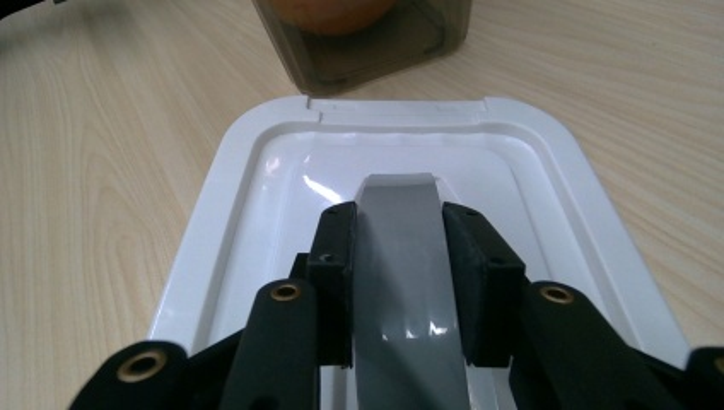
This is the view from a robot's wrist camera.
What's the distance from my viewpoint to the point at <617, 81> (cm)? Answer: 21 cm
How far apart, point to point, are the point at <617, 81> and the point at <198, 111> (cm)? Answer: 27 cm
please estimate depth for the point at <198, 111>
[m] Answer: 0.27 m
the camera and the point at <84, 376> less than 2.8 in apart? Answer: no
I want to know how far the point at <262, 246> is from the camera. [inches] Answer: 5 in
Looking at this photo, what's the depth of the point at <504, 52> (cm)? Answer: 24 cm
